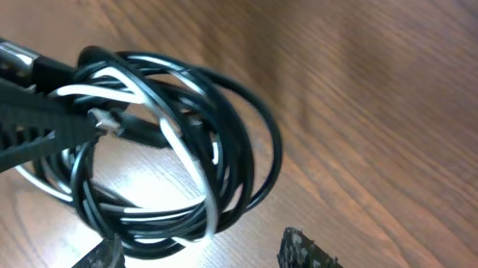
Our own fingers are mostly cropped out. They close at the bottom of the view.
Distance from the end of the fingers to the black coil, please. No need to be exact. approximately 5cm
